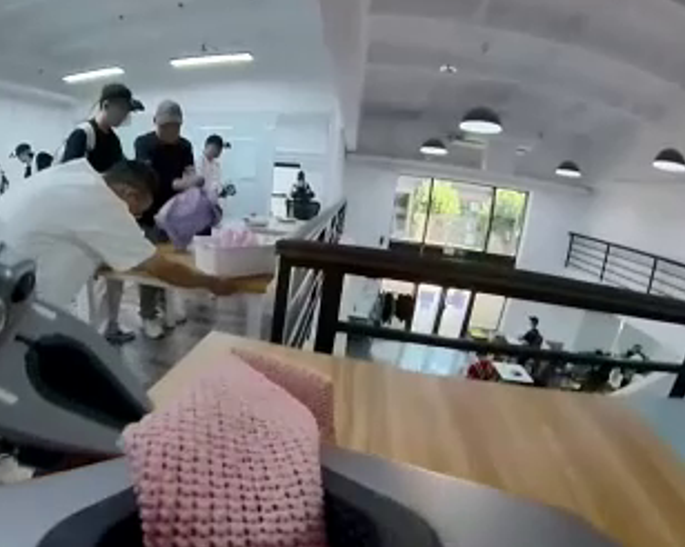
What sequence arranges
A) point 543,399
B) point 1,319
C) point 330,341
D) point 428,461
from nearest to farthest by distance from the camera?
point 1,319
point 428,461
point 543,399
point 330,341

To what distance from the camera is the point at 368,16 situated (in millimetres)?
3862

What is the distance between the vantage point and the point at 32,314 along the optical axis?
130 mm

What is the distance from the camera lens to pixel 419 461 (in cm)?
56.4

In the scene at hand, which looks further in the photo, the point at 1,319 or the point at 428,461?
the point at 428,461

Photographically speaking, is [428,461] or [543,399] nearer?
[428,461]

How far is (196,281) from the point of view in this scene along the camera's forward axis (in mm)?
1349

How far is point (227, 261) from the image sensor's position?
1.359 metres

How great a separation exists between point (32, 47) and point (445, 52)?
6825mm

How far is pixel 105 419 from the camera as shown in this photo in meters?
0.134

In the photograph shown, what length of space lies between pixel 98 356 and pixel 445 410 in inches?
28.63

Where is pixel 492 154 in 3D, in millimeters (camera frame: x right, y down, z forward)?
(3069, -2313, 6600)

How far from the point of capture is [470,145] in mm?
6585

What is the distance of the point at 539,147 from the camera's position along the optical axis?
6.386 m

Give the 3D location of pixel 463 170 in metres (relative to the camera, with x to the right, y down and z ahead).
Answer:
(2.532, -2.070, 6.870)

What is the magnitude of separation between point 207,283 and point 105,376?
1275 mm

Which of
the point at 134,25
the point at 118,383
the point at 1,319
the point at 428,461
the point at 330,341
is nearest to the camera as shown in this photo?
the point at 1,319

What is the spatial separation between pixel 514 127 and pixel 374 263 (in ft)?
22.102

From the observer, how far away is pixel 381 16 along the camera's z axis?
151.53 inches

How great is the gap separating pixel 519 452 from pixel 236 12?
5.406 metres

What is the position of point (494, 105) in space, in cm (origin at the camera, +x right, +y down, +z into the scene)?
(297.5, -306.1, 599.3)

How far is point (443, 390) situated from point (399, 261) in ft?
1.205

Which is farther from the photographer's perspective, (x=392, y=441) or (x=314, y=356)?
(x=314, y=356)
